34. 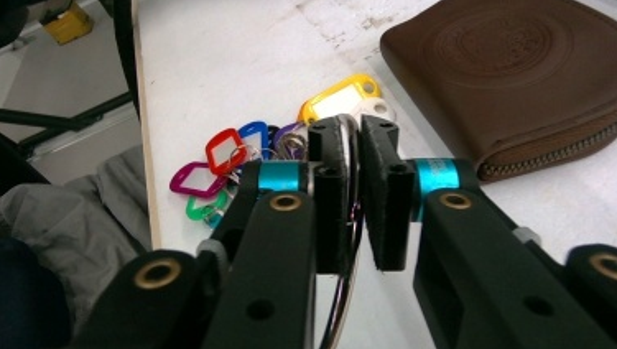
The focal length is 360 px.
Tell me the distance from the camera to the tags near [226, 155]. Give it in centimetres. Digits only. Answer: 20.2
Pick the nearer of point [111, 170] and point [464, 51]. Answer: point [464, 51]
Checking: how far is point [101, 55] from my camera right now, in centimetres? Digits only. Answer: 176.8
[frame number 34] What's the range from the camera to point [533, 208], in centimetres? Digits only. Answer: 14.1
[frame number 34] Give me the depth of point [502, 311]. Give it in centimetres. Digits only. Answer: 4.6
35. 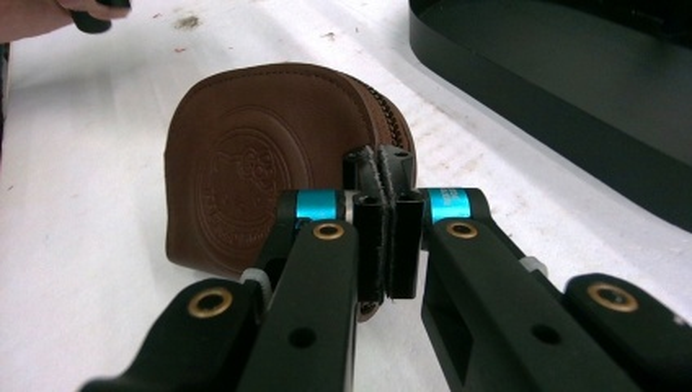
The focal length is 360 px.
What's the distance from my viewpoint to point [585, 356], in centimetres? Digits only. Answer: 4.6
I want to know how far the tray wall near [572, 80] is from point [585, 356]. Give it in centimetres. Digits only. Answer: 22.3
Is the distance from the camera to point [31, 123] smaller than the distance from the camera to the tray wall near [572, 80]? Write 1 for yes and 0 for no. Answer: 0
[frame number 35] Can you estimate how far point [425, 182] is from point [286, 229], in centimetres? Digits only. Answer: 11.5
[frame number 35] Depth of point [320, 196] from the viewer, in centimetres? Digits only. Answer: 9.2
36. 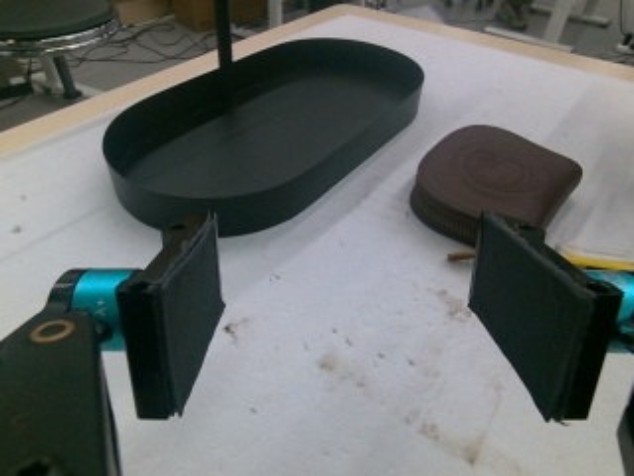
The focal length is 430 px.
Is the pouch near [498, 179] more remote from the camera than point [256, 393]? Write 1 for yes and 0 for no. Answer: 1
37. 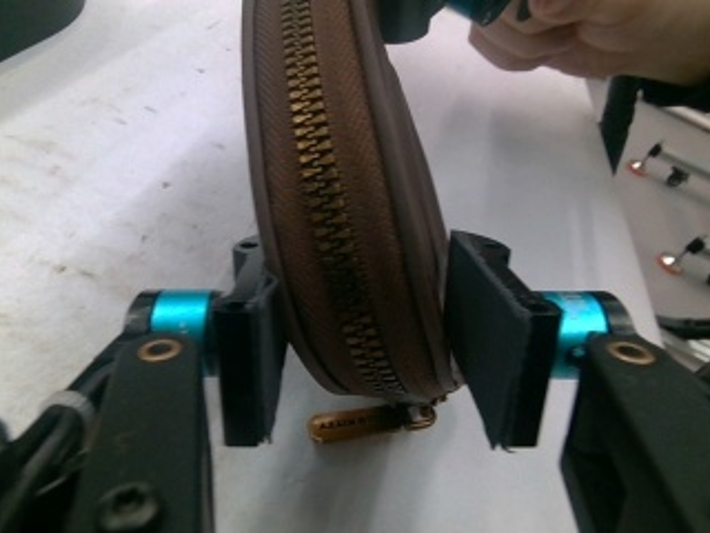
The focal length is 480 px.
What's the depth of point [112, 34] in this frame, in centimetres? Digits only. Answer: 21.6
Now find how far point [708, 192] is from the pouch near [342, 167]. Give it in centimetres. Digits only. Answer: 290.2
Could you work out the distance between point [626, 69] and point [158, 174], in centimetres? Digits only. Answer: 22.3
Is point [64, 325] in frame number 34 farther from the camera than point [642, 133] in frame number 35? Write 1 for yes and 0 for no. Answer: 1
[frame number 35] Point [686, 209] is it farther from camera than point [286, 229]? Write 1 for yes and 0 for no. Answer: 1
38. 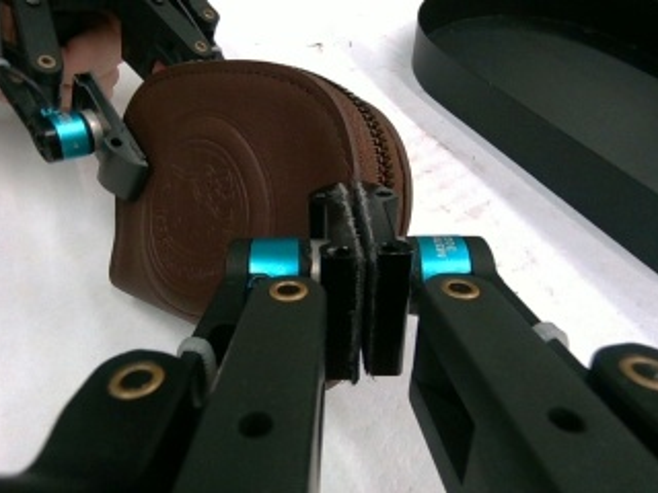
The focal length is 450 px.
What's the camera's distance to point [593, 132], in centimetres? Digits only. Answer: 24.4
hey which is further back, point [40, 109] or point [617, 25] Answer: point [617, 25]
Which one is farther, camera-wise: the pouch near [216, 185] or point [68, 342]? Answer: point [68, 342]
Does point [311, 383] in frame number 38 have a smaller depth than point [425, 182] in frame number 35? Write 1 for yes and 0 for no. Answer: 1
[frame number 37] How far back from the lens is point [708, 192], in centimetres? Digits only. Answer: 241.0
